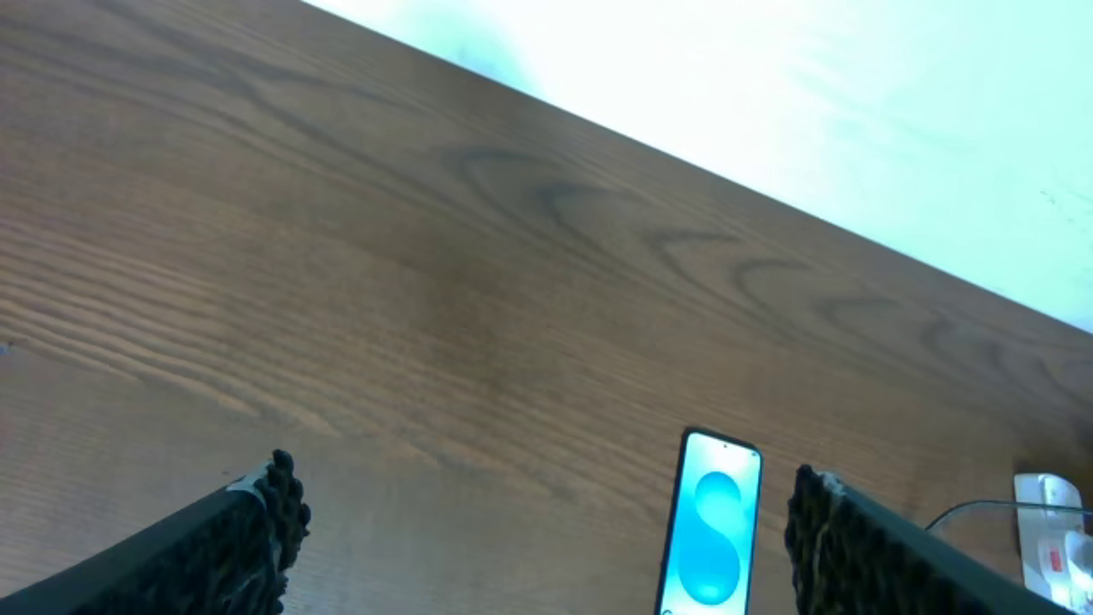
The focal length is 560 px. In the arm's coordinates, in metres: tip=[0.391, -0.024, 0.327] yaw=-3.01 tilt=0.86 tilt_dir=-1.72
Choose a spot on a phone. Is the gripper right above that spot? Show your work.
Phone: at (719, 470)
Going straight down, the gripper lands at: (403, 512)
Offset right in the picture ≈ 0.256 m
Offset up in the picture ≈ 0.037 m
Picture right, in the arm's axes = (cos(yaw), sin(yaw)) = (cos(-3.01), sin(-3.01)) = (-0.991, -0.131)
Picture up, in the arm's axes = (-sin(yaw), cos(yaw)) = (0.131, -0.991)
Move = offset right · picture right + offset up · picture up = 0.256 · (-0.991, -0.131) + 0.037 · (0.131, -0.991) = (-0.249, -0.070) m
Goal = tip + move = (0.391, -0.024) + (-0.249, -0.070) = (0.142, -0.094) m
Length of the move = √((-0.249)² + (-0.070)²) = 0.259 m
Lined up (within 0.02 m)? 0.259 ≥ 0.02, so no
